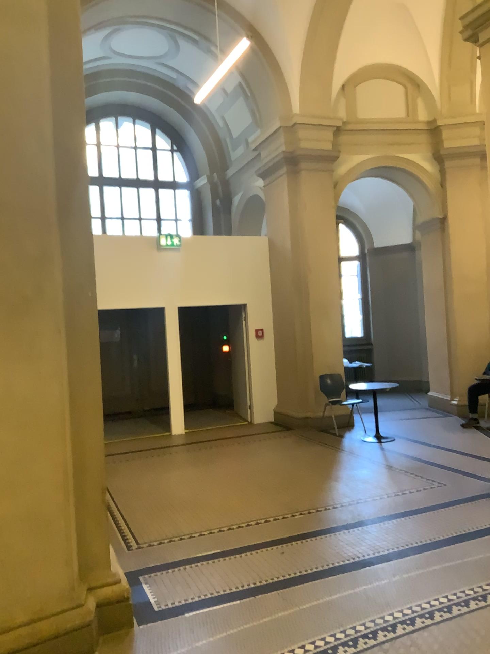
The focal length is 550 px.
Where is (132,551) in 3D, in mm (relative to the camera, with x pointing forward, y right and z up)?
(3842, -784, -1633)

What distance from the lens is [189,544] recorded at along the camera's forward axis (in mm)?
3986

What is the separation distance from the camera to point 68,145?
2965 millimetres

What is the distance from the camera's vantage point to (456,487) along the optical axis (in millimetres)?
4812

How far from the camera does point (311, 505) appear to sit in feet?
15.3

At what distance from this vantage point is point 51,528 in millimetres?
2695

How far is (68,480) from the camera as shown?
9.19ft

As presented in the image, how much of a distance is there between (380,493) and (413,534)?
2.84 feet

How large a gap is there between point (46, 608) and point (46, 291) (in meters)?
1.55

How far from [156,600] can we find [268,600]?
65 cm

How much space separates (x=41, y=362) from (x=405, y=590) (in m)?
2.42

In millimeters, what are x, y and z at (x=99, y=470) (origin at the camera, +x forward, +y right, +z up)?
(3057, -810, -842)

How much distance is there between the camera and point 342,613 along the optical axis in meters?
2.95

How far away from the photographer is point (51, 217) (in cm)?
287

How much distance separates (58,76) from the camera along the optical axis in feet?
9.45

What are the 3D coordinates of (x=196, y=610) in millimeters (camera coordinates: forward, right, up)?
(3049, -265, -1624)
